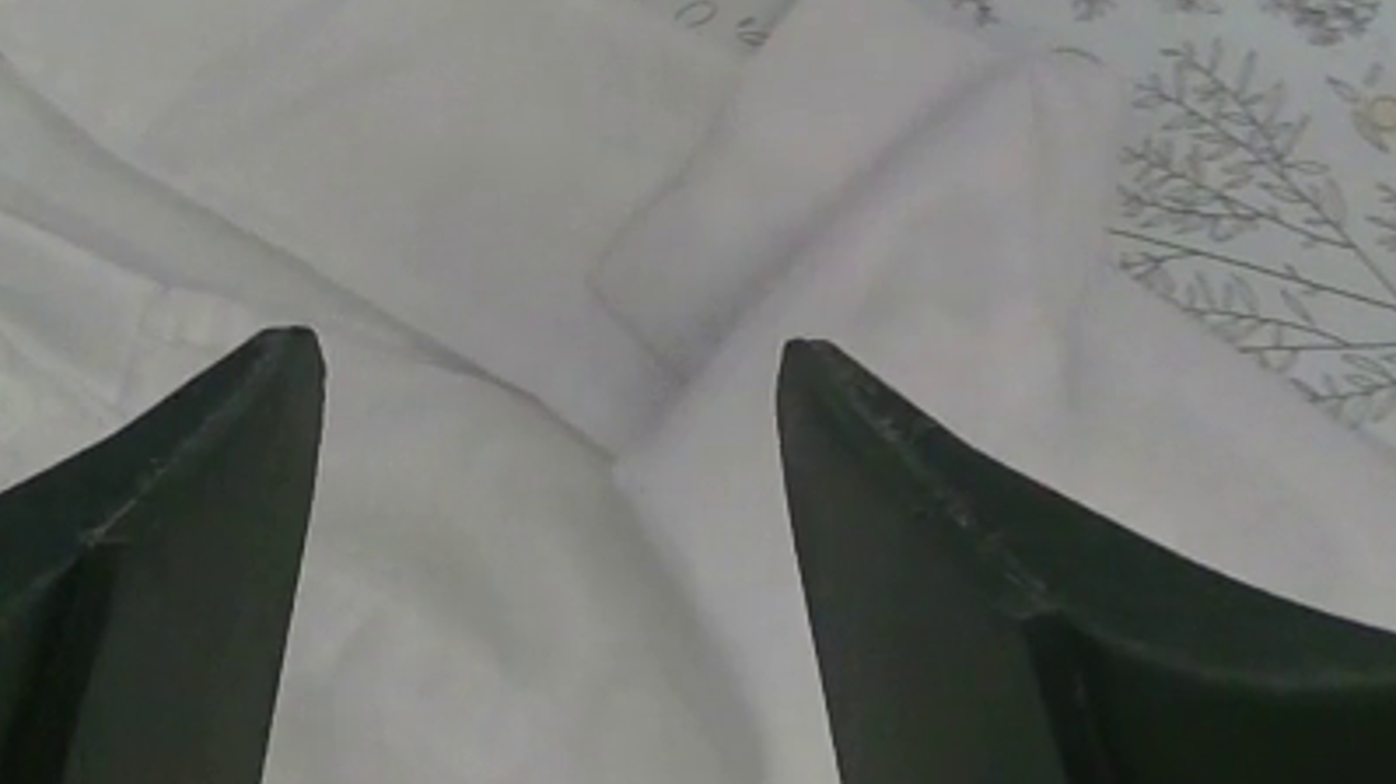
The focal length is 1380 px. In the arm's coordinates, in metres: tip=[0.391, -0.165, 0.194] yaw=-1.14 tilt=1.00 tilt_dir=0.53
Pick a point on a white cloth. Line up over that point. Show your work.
White cloth: at (183, 85)
Going straight down, the gripper lands at: (658, 370)
Offset right in the picture: about -0.116 m
Offset up in the picture: about 0.068 m
Picture right, in the arm's axes = (cos(yaw), sin(yaw)) = (cos(-1.14), sin(-1.14)) = (0.418, -0.909)
Picture up, in the arm's axes = (-sin(yaw), cos(yaw)) = (0.909, 0.418)
Move = offset right * picture right + offset up * picture up = -0.116 * (0.418, -0.909) + 0.068 * (0.909, 0.418) = (0.013, 0.134) m
Target = tip + move = (0.391, -0.165) + (0.013, 0.134) = (0.404, -0.031) m
Distance to move = sqrt(0.013^2 + 0.134^2) = 0.135 m
Lined up before moving (within 0.02 m)? 0.135 >= 0.02, so no
